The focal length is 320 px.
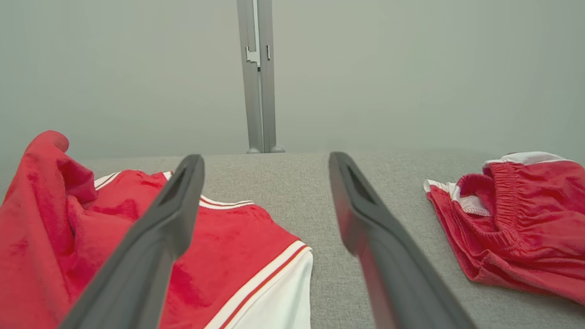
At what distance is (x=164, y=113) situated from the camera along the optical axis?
76.7cm

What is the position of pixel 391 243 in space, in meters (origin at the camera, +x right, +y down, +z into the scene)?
(0.022, 0.018, 0.078)

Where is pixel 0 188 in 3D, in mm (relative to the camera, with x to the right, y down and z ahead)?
(-421, 38, 407)

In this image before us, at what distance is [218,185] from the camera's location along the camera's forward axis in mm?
414

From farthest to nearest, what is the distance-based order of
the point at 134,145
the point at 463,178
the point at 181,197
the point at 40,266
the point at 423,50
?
the point at 134,145 → the point at 423,50 → the point at 463,178 → the point at 40,266 → the point at 181,197

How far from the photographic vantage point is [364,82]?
77.2cm

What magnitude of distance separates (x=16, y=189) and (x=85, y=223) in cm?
13.1

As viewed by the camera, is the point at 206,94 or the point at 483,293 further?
the point at 206,94

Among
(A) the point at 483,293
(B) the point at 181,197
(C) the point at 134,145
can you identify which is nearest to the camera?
(B) the point at 181,197

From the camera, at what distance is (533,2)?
705mm

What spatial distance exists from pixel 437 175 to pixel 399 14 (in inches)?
16.79

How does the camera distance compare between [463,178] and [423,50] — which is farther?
[423,50]

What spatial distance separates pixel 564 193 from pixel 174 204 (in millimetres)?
390

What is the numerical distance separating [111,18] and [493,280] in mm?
811

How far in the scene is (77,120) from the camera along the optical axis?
762mm

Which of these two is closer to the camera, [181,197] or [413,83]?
[181,197]

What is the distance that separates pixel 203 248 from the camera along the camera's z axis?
0.938 feet

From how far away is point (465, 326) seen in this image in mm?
62

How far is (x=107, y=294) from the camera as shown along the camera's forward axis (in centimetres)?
5.9

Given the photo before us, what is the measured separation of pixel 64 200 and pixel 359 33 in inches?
26.05

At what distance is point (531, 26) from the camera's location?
0.730 metres

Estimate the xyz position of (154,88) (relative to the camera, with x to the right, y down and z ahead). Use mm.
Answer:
(-341, -186, 737)

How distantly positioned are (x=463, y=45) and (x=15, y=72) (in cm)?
108.7
